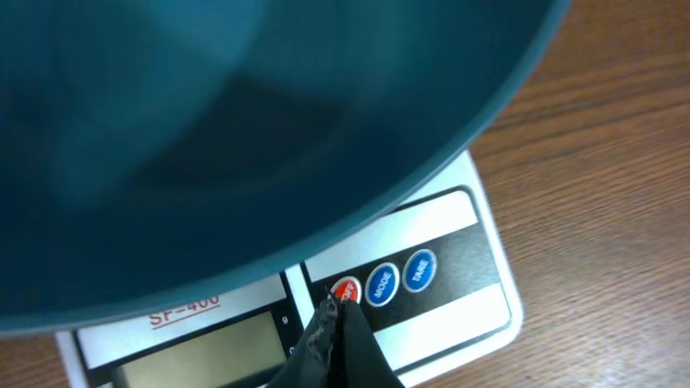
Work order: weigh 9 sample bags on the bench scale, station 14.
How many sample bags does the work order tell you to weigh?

9 sample bags

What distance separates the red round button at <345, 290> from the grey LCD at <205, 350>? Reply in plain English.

Roughly 5.0 cm in a straight line.

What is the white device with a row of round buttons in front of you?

A digital scale

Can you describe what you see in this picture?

A large dark teal container sits over a white digital scale on a brown wood-grain surface, with the dark tip of your gripper near the scale's buttons.

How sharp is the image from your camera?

It is a little soft and blurry overall.

